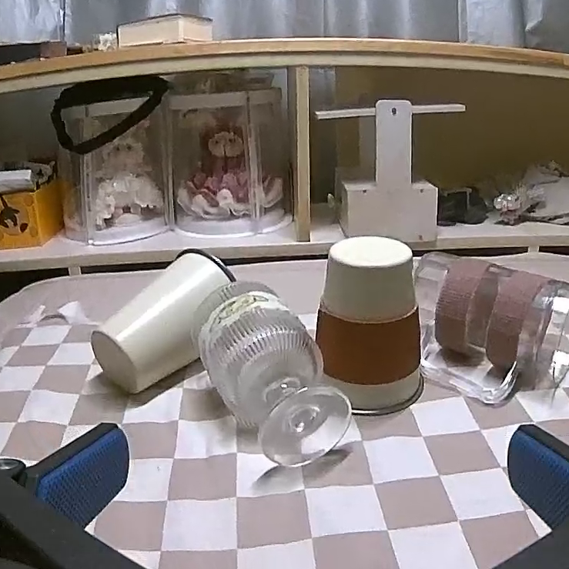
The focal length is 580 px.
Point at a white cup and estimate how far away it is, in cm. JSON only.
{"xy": [158, 322], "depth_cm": 39.8}
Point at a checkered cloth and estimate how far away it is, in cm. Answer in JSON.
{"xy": [397, 495], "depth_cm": 31.2}
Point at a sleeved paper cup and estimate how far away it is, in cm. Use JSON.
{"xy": [368, 322], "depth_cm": 37.0}
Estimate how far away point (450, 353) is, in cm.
45.0
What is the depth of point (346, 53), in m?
0.714
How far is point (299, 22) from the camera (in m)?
0.996
